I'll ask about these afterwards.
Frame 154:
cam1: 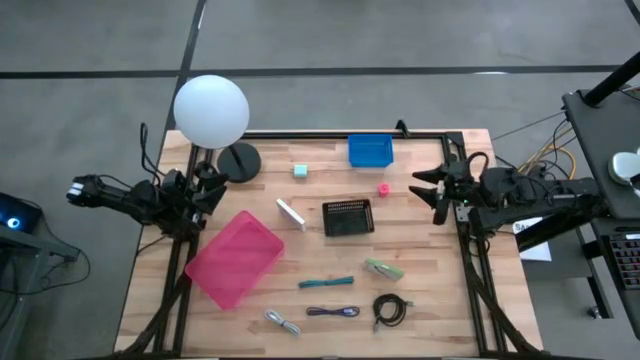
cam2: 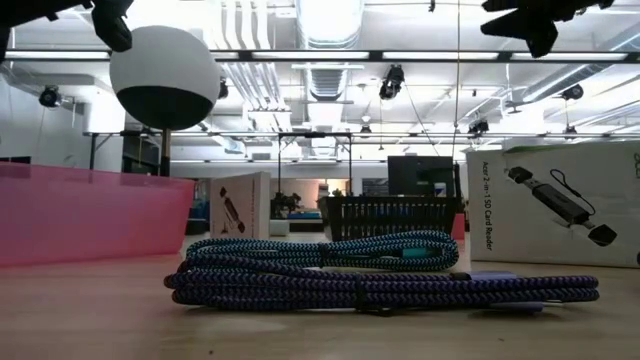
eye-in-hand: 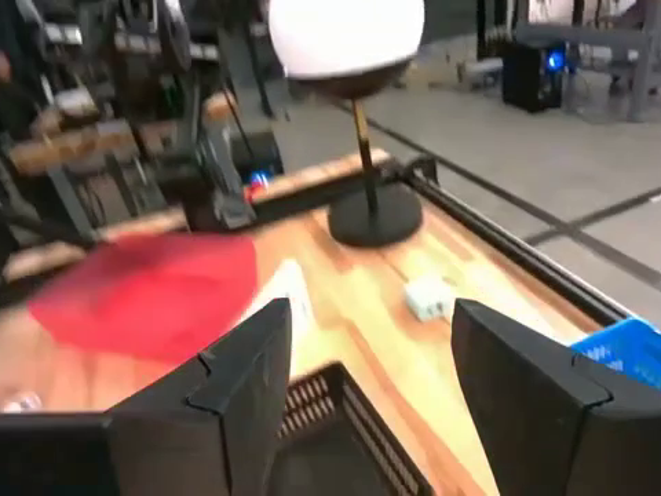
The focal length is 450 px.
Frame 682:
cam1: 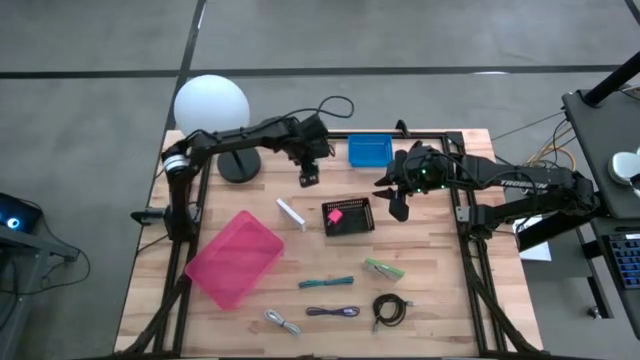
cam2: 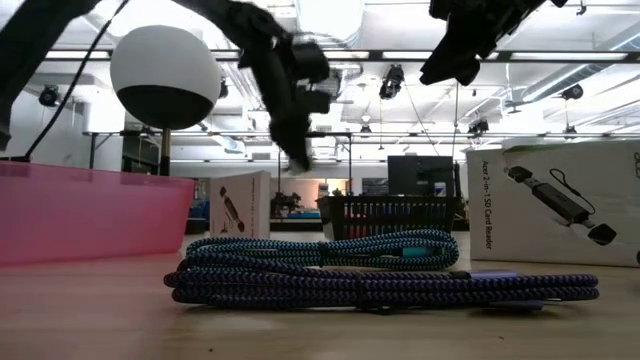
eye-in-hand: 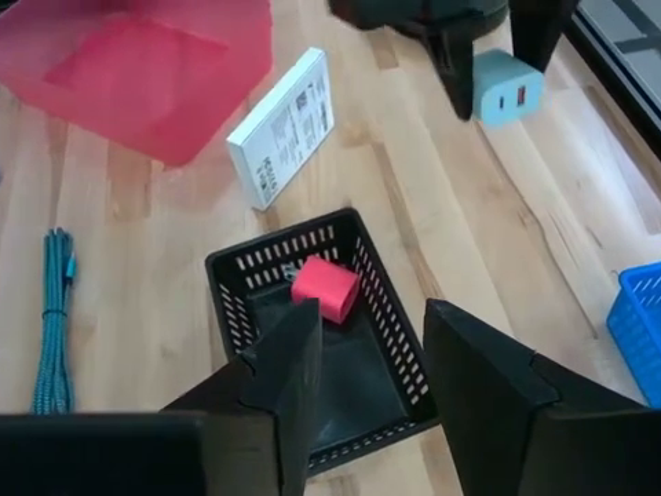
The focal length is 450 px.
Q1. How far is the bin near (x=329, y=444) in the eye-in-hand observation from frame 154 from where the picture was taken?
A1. 0.42 meters

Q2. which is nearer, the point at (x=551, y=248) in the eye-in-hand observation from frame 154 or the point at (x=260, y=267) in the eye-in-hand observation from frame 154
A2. The point at (x=260, y=267) in the eye-in-hand observation from frame 154

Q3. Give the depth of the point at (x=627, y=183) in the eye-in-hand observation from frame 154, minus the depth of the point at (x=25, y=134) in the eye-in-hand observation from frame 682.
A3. 1.94 meters

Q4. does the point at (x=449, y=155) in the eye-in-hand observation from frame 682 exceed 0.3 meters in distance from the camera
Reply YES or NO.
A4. YES

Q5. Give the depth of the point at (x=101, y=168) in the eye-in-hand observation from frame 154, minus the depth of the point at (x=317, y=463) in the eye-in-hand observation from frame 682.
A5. 1.46 meters

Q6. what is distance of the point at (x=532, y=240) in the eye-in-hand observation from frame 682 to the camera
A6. 0.36 meters

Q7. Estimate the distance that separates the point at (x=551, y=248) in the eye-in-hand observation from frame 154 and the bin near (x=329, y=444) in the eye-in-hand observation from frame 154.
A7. 1.92 meters

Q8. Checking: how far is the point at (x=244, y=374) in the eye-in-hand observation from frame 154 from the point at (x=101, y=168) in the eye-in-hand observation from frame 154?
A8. 1.91 meters

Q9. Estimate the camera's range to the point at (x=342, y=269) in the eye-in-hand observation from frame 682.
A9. 0.33 meters

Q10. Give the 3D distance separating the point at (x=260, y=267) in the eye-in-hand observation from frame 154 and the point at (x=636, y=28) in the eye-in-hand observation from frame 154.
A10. 3.66 meters

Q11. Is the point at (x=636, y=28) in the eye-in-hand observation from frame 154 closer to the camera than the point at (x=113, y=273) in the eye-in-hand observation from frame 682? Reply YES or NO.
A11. NO

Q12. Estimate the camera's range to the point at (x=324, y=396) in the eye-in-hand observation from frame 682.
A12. 0.31 meters

